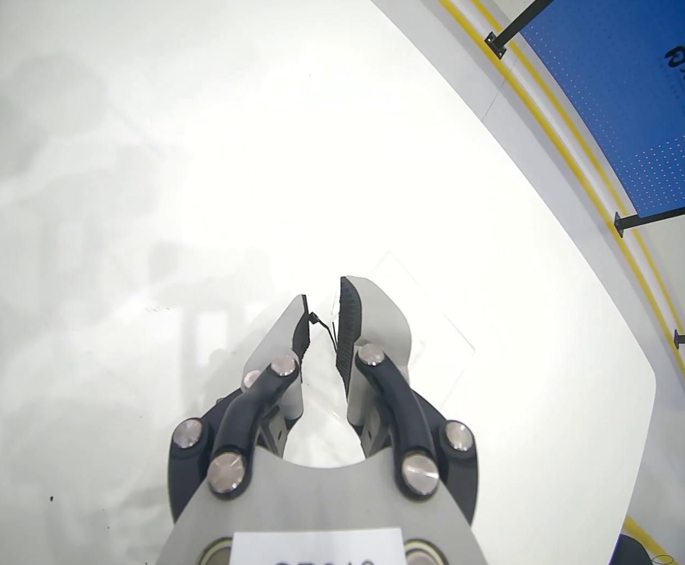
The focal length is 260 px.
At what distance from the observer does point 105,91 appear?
146mm

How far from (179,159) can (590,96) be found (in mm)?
2130

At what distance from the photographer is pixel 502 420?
0.784 ft

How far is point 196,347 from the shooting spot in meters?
0.152

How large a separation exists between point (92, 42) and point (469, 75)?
1.625m

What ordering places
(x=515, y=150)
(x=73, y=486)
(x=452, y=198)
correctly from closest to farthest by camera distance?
(x=73, y=486), (x=452, y=198), (x=515, y=150)

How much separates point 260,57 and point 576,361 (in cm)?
43.1

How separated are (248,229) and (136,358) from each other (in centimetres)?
9.7

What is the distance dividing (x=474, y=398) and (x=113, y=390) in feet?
0.850

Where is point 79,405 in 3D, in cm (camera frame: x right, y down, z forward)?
(-13.8, 6.5, 12.5)

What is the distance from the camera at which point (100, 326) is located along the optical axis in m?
0.134

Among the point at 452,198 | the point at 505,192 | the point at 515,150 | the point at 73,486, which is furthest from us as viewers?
the point at 515,150

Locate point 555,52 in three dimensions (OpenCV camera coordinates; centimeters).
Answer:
(113.8, -122.6, 130.4)

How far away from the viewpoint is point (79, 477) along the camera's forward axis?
0.395ft

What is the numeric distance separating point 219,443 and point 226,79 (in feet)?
0.726

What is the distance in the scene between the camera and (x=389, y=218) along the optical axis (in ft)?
0.716

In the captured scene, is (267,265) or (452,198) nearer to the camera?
(267,265)

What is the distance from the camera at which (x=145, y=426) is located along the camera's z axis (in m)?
0.137

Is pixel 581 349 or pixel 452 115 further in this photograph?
pixel 581 349

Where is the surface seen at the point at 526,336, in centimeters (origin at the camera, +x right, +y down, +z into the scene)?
(18.4, 5.7, 26.6)

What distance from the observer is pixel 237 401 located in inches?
2.88

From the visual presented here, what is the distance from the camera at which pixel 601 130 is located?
1.456m
